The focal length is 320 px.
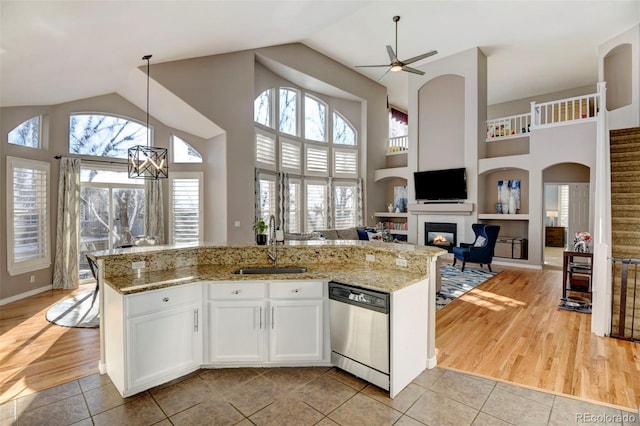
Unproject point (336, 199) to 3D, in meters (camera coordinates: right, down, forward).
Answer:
(0.50, -0.41, 9.66)

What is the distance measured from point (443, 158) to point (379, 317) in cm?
724

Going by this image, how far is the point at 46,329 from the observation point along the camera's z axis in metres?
3.94

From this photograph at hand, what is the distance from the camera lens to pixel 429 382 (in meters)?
2.70

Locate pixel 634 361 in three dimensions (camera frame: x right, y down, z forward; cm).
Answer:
(302, 142, 308)

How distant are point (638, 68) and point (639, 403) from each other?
25.1 feet

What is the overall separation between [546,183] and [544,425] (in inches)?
354

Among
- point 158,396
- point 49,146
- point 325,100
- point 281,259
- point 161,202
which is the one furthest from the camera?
point 325,100

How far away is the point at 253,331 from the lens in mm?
2826

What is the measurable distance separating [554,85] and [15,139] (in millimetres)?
13280

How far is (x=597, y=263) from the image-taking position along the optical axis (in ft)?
12.4

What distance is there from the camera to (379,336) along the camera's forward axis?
252 centimetres

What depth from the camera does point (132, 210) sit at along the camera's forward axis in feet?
21.2

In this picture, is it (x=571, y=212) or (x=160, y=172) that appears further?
(x=571, y=212)

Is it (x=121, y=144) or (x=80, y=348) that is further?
(x=121, y=144)

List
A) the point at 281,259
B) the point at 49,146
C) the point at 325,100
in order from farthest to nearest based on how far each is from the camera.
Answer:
the point at 325,100
the point at 49,146
the point at 281,259

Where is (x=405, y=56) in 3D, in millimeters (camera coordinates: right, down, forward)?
(2276, -4166, 8555)

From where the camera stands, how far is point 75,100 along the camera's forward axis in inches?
225

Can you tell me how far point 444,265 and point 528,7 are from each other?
568cm

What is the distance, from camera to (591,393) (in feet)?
8.34

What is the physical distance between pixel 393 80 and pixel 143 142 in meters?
7.40

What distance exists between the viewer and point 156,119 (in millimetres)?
6586

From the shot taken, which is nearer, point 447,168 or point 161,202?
point 161,202
